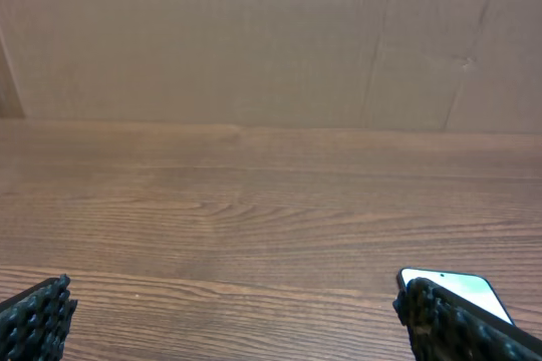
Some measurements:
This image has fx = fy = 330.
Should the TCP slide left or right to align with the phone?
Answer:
right
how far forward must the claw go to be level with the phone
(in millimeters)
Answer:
145 mm
